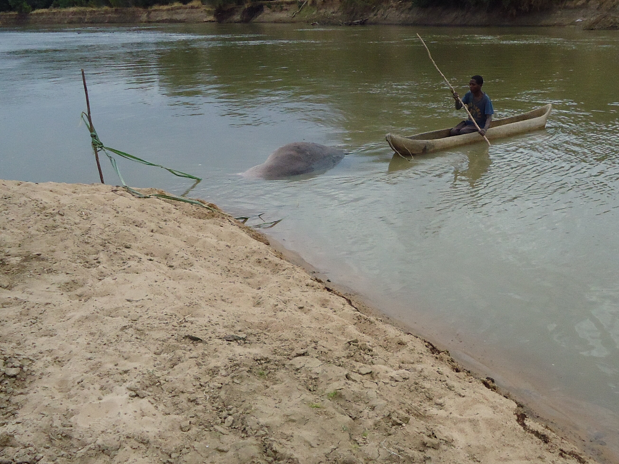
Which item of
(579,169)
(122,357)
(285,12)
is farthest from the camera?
(285,12)

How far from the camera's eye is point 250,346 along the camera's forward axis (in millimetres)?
3306

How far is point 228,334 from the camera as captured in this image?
344cm

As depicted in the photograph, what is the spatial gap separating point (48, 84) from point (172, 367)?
58.8 ft

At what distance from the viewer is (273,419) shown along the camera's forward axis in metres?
2.68

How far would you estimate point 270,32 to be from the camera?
139ft

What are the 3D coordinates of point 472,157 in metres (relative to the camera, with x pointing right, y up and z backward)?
(2.54, 1.15, -9.18)

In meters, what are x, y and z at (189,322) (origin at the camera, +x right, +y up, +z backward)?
(-0.67, -0.51, -3.52)

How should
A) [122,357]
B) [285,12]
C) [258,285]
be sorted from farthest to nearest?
[285,12]
[258,285]
[122,357]

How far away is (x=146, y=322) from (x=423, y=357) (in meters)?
1.66

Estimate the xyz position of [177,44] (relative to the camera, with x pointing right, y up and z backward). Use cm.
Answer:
(-725, 1043, -3448)

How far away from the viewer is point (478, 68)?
17777 mm

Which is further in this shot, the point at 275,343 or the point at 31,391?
the point at 275,343

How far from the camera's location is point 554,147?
9.37 m

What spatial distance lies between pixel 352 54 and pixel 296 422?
22868 millimetres

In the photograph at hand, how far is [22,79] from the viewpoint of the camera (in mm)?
20496

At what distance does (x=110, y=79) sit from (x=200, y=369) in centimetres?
1821

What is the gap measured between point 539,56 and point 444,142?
12901 mm

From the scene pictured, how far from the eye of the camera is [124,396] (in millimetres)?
2803

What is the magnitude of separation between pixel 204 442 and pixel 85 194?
160 inches

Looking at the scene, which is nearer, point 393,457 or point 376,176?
point 393,457

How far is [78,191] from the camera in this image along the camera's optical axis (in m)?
6.25

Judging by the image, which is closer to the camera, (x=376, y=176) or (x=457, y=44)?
(x=376, y=176)
